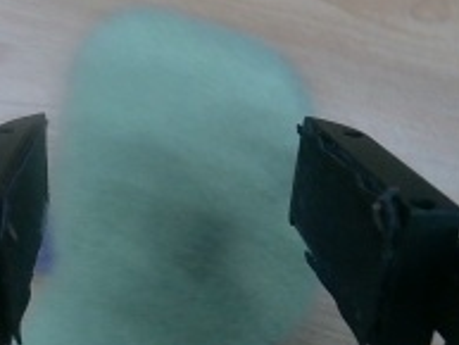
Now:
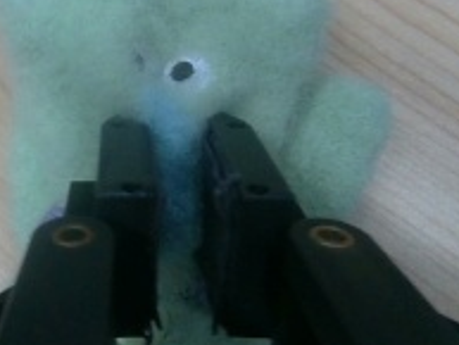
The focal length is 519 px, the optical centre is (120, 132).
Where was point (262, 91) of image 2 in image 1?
moved
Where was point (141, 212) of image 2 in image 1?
on the gripper
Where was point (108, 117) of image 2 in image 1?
moved
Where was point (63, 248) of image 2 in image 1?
on the gripper
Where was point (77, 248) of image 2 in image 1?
on the gripper
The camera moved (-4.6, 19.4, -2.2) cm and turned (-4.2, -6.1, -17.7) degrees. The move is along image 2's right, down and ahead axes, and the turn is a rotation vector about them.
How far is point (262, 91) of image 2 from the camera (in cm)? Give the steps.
In image 1: it moved, so can't triangulate
Depth by eye ~ 9.2 cm
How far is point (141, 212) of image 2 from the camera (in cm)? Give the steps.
In image 1: it moves with the camera, so can't triangulate
Depth by eye ~ 7.2 cm
